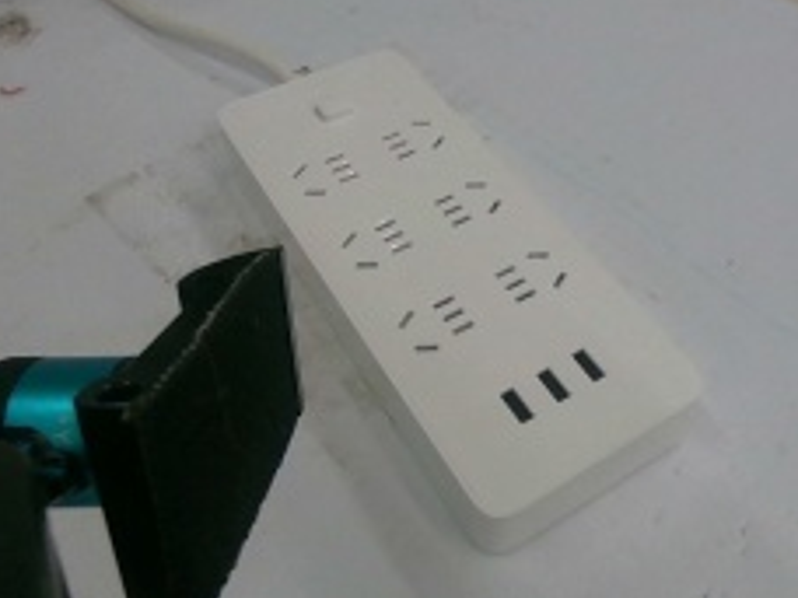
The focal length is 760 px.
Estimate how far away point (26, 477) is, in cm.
6.8
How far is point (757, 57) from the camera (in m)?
0.39
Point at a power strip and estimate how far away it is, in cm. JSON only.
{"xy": [537, 382], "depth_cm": 23.6}
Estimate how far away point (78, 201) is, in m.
0.32
